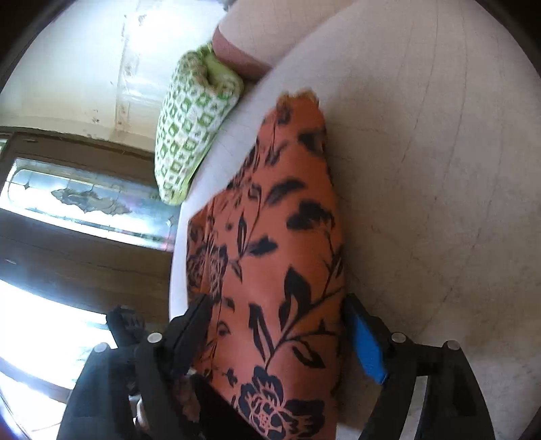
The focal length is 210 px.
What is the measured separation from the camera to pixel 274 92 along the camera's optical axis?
31.6cm

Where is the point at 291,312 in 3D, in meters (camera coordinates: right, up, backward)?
(0.010, -0.037, -0.096)

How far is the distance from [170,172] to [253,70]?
14.74 inches

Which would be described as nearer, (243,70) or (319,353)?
(319,353)

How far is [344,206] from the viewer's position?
0.470 ft

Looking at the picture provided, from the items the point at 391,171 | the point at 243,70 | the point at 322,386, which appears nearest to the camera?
the point at 322,386

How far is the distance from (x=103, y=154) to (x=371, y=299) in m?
1.454

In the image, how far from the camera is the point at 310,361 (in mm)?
88

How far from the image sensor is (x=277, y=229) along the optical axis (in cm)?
11.2

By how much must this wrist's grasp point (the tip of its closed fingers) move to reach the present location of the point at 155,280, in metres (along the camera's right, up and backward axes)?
(-0.667, -0.210, -0.902)

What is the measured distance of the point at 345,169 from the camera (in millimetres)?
150

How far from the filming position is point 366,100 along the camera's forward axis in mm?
141

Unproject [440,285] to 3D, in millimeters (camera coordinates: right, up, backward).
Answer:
(84, -24, -77)

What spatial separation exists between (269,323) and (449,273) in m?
0.097

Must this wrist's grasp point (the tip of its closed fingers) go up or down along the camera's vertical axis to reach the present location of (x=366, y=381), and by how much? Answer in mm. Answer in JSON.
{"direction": "down", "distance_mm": 50}

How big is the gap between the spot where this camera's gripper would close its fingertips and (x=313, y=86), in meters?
0.254

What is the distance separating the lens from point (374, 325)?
81 mm

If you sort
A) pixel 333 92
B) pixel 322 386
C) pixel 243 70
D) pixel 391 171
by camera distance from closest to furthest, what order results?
pixel 322 386
pixel 391 171
pixel 333 92
pixel 243 70

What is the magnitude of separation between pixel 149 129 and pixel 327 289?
131.0 centimetres

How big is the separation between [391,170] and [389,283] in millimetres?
73

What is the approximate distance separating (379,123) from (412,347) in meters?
0.152

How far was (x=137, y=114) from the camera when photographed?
83.2cm

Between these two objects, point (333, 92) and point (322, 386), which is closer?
point (322, 386)

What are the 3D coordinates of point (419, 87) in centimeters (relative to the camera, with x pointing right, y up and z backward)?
(11.2, 11.3, -9.5)

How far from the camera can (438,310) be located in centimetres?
7.4

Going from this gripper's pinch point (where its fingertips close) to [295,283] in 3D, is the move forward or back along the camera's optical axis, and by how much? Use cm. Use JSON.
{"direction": "back", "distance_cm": 3.1}

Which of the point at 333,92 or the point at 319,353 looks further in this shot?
the point at 333,92
